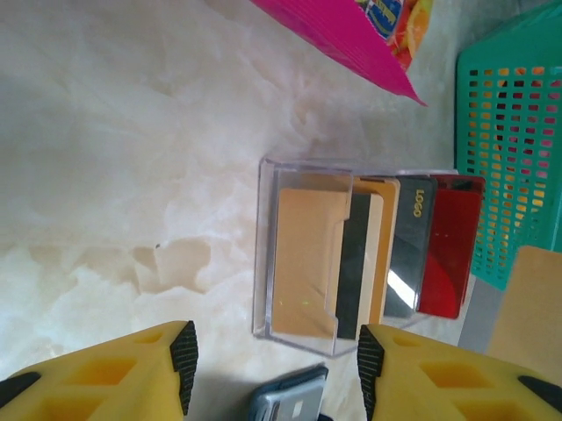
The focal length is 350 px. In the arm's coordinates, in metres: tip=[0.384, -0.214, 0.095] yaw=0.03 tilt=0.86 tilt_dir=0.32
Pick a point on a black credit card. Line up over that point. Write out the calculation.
Black credit card: at (418, 189)
Where the gripper would land: (138, 263)
Gap right in the picture ≈ 0.135 m
Gap up in the picture ≈ 0.023 m
Picture right, in the arm's axes = (cos(yaw), sin(yaw)) = (cos(0.03), sin(0.03)) = (1.000, 0.030)
Picture up, in the arm's axes = (-sin(yaw), cos(yaw)) = (-0.030, 1.000)
Move = gap right · picture right + gap up · picture up = 0.135 · (1.000, 0.030) + 0.023 · (-0.030, 1.000) = (0.134, 0.027) m
New position = tip + move = (0.384, -0.214) + (0.134, 0.027) = (0.518, -0.187) m
Distance to move = √(0.134² + 0.027²) = 0.137 m
Lined up already (within 0.02 m)? 0.137 ≥ 0.02, so no
